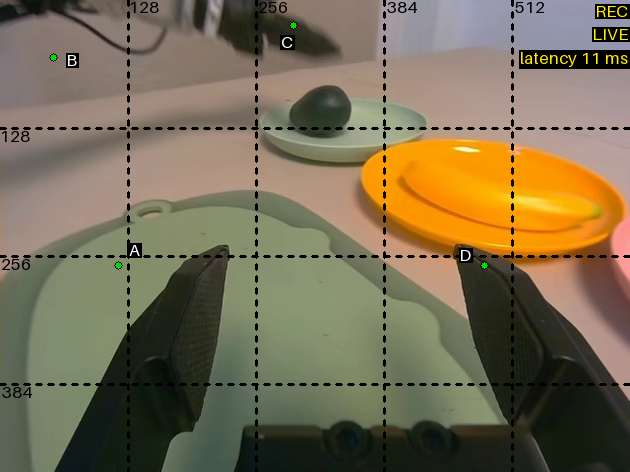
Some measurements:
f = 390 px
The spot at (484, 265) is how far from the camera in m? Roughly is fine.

about 0.11 m

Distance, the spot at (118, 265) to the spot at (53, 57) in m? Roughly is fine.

about 0.69 m

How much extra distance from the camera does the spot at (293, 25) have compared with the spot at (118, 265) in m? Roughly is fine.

about 0.13 m

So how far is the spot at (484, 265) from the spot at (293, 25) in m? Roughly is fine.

about 0.34 m

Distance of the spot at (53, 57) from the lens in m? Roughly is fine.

about 0.71 m

